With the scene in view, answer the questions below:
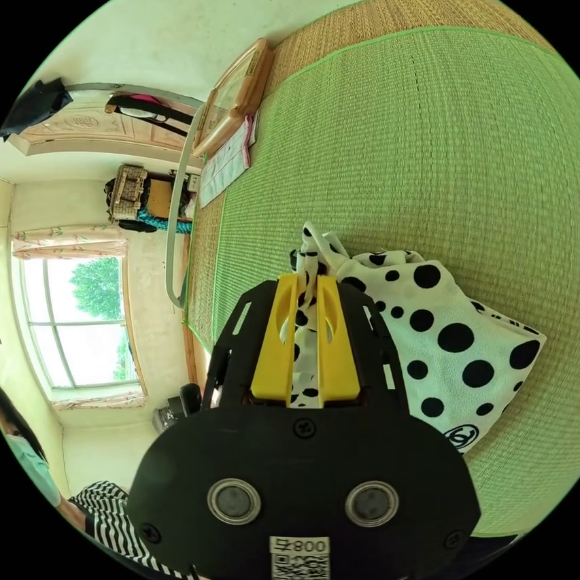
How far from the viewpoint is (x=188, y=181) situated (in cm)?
174.4

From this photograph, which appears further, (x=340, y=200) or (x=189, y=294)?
(x=189, y=294)

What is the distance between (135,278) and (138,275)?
6.1cm

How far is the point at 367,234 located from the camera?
192 mm

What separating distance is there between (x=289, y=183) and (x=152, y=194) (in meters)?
2.242

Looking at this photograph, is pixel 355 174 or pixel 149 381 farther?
pixel 149 381

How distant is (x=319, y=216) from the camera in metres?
0.241

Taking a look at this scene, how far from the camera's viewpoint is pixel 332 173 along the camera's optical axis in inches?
8.67

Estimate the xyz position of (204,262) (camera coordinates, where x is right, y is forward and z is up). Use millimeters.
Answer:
(-282, 590, 86)

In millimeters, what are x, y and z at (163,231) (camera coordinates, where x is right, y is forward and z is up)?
(-1906, 2438, 839)

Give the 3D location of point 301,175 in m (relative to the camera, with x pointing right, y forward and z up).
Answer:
(0.015, 0.262, 0.175)

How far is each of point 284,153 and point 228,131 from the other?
26.5cm

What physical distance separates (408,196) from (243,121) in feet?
1.509

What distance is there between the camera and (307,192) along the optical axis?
25.4 cm

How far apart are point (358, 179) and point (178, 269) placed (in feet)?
10.279

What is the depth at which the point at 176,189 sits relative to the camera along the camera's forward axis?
641 millimetres

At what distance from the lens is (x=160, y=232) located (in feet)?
7.928

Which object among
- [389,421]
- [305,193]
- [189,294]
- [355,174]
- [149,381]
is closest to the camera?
[389,421]

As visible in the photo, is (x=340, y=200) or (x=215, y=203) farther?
(x=215, y=203)

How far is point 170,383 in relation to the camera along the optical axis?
309.2 cm

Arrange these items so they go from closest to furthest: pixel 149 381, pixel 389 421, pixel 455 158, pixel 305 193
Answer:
pixel 389 421 → pixel 455 158 → pixel 305 193 → pixel 149 381

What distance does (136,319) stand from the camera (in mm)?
2513

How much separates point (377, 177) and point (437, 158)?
71 mm
